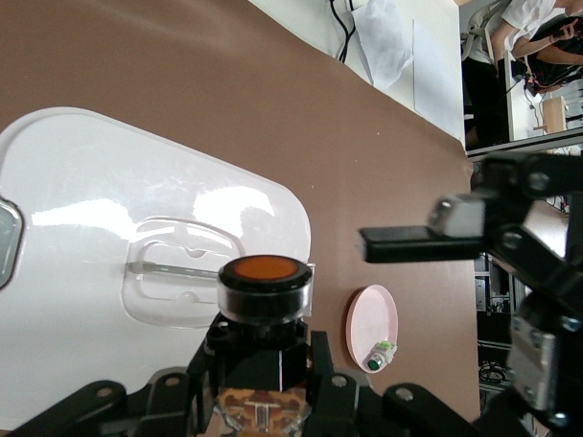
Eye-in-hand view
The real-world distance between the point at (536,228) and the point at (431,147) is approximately 38.9 in.
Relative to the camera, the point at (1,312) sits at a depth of 9.3 in.
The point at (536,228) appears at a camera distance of 7.2 in.
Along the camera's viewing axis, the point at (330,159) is 29.3 in out.
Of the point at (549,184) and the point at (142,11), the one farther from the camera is the point at (142,11).
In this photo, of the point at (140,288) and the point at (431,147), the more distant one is the point at (431,147).
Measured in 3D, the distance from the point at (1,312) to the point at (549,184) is 12.3 in.
